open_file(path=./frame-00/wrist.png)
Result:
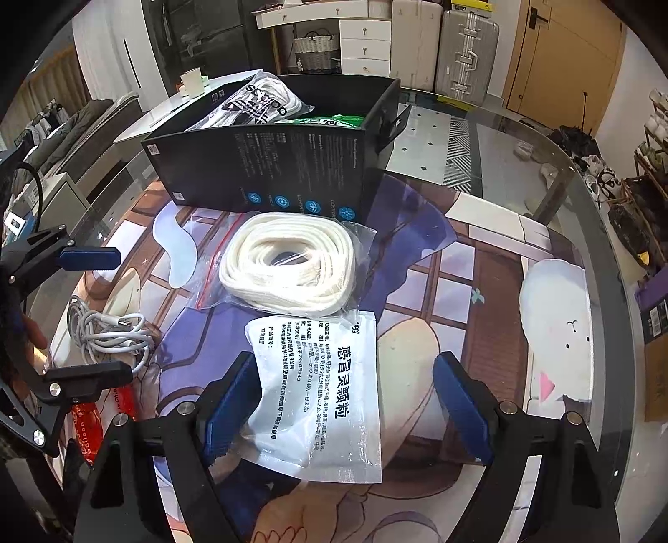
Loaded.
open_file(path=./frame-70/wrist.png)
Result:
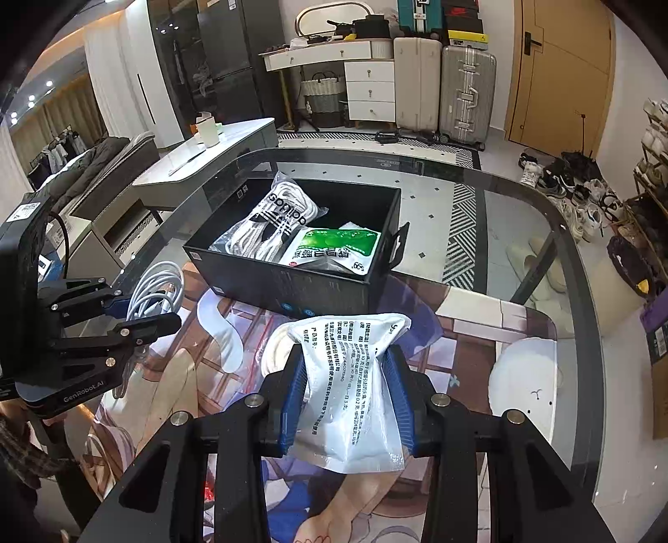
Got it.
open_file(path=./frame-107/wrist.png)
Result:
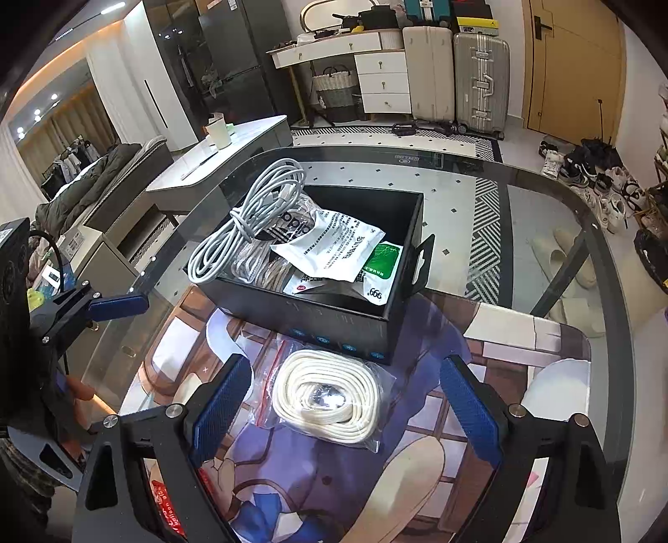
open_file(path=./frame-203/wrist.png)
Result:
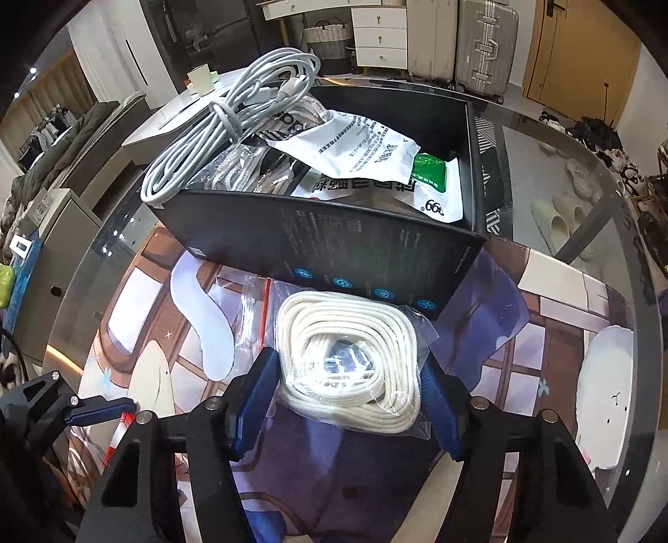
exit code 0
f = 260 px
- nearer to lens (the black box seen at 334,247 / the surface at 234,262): the black box seen at 334,247
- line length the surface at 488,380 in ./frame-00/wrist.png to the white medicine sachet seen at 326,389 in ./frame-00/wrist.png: 8.4 centimetres
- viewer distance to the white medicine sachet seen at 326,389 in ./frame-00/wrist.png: 10.5 centimetres
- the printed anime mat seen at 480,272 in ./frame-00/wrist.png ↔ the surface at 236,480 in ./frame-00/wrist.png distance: 18.2 centimetres
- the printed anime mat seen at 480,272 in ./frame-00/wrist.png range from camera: 14.6 centimetres
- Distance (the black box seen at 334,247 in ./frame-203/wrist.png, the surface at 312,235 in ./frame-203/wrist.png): 1.0 centimetres
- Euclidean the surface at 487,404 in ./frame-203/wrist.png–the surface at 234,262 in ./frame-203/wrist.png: 15.4 centimetres
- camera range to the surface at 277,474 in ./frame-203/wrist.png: 10.4 centimetres
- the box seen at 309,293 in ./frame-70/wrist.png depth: 18.7 centimetres
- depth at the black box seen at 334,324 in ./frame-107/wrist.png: 15.7 centimetres
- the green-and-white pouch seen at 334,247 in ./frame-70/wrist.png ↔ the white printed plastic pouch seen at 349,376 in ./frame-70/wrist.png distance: 12.1 centimetres
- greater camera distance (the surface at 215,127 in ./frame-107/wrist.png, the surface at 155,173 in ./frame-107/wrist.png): the surface at 155,173 in ./frame-107/wrist.png
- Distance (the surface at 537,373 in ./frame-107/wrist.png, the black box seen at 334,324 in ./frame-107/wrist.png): 16.8 centimetres
